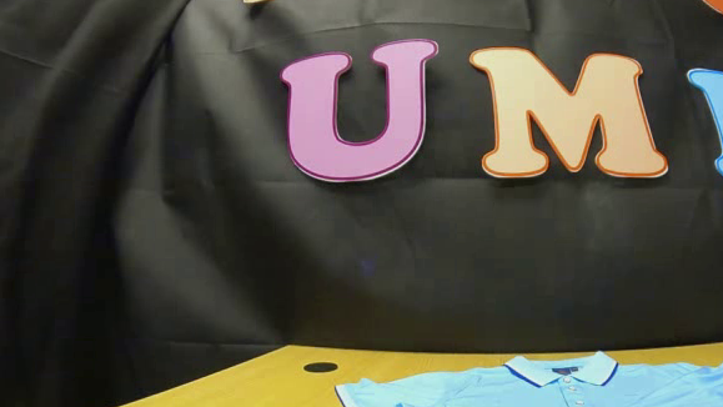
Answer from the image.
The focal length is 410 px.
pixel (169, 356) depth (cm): 72.2
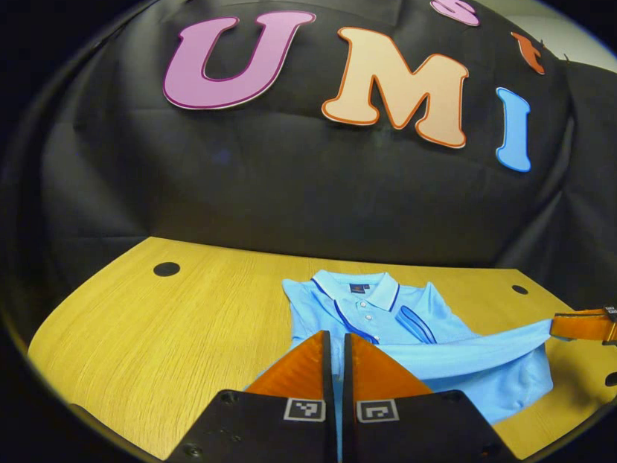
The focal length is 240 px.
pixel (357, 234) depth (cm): 51.3
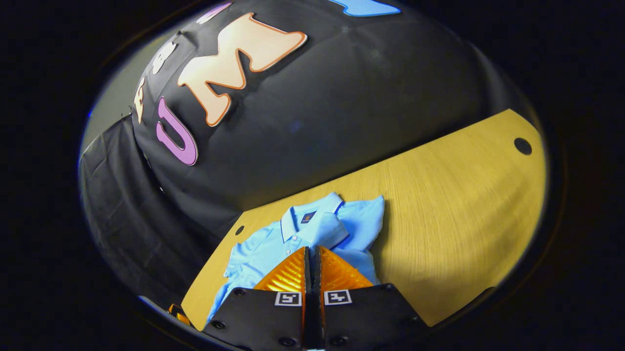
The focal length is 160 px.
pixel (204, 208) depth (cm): 67.0
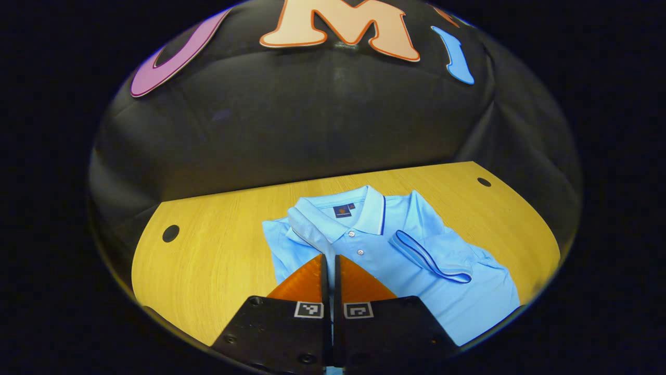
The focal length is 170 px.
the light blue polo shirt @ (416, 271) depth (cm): 17.3
